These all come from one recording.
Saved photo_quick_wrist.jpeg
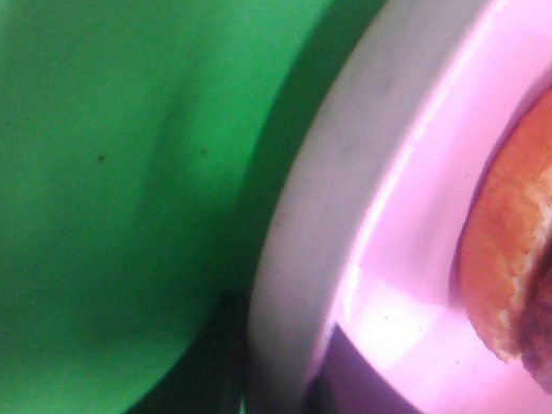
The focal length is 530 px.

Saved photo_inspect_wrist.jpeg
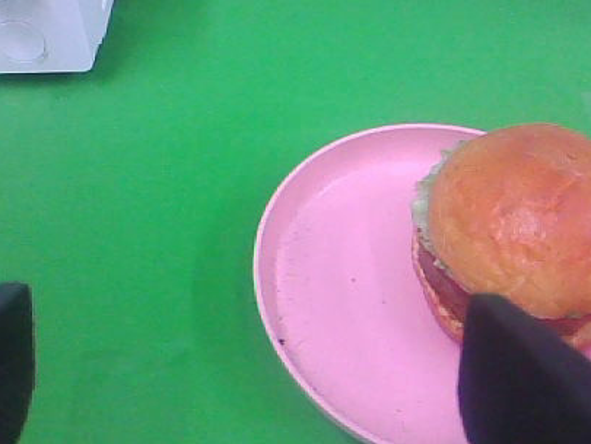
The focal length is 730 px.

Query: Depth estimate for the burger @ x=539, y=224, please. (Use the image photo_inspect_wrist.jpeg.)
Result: 316 millimetres
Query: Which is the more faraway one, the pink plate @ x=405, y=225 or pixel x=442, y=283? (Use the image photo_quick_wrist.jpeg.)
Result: pixel x=442, y=283
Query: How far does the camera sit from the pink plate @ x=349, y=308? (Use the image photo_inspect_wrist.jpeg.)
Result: 399 millimetres
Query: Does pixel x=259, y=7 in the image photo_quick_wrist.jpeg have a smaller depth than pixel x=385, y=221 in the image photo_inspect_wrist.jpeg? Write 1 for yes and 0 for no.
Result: 1
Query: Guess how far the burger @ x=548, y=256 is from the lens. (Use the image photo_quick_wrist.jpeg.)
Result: 146 millimetres
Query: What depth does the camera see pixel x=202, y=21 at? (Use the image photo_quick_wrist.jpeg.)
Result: 84 millimetres
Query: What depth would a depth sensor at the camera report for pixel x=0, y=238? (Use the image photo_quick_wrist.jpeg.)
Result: 78 millimetres
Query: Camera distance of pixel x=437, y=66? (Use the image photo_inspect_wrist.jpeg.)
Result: 522 millimetres
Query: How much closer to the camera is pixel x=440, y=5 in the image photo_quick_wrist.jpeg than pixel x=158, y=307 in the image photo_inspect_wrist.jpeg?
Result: 322 millimetres
